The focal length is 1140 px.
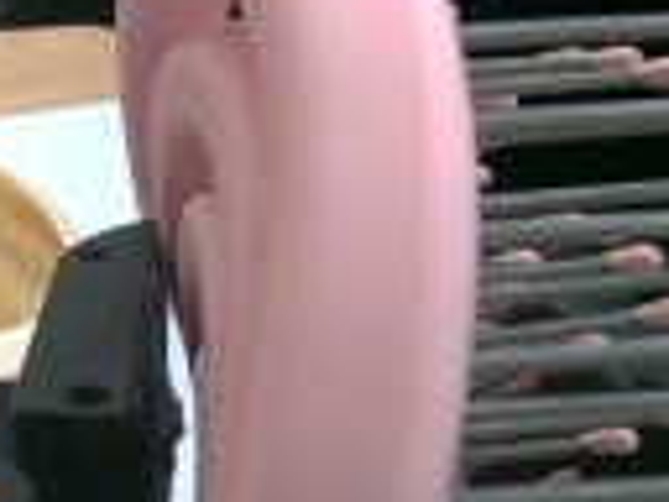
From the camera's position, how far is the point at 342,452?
0.053 meters

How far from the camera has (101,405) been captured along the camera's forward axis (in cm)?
8.0

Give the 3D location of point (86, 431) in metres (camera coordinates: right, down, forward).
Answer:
(-0.018, 0.013, 0.079)

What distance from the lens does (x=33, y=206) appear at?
0.278 metres

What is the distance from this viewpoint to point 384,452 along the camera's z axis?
5.3cm

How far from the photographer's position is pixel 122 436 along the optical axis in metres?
0.080

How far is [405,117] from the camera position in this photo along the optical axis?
0.057 metres

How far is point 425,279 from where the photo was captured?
0.054 metres

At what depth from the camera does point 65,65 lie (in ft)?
2.009

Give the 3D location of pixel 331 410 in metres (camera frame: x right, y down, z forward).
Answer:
(0.000, 0.008, 0.053)

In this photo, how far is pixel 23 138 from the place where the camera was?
50.2 cm

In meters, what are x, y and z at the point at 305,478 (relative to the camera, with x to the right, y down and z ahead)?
(-0.001, 0.011, 0.053)
